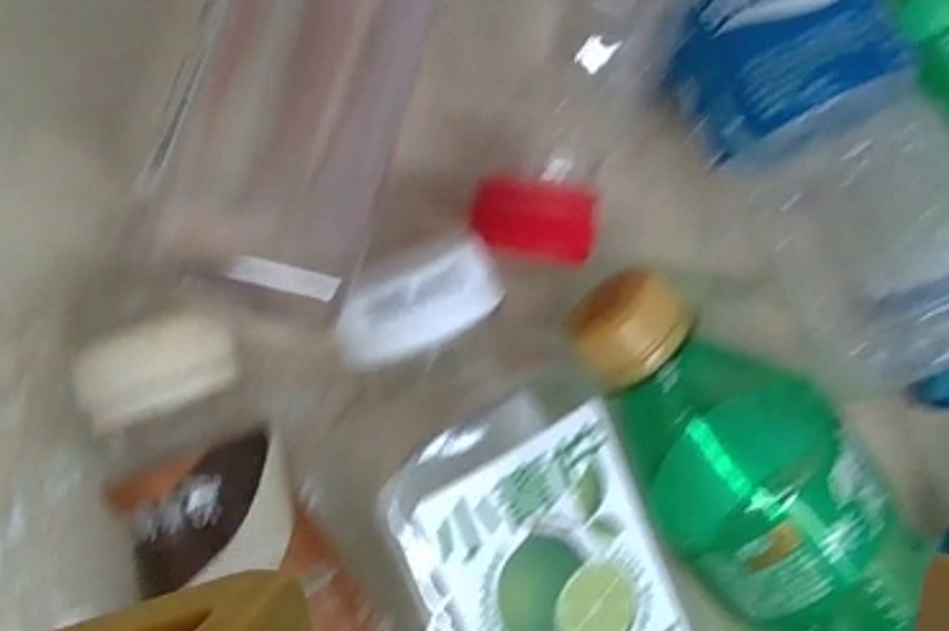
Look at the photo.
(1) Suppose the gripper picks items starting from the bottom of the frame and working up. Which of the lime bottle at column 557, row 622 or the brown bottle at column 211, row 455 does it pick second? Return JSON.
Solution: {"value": "the brown bottle"}
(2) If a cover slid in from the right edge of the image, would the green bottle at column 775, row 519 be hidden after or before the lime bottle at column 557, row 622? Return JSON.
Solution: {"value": "before"}
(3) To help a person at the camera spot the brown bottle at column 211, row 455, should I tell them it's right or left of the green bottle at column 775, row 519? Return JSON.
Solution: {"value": "left"}
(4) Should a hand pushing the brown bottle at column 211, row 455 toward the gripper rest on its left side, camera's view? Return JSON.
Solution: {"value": "yes"}
